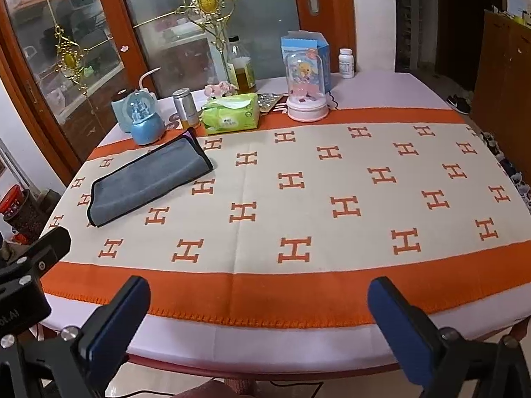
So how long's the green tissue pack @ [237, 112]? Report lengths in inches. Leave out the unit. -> 5.8
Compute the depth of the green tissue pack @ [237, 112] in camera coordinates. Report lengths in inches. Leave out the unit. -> 23.4
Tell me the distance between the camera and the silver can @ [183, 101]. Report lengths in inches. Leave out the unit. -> 25.0
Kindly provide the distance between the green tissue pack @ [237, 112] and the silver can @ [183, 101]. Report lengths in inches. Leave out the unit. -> 6.5
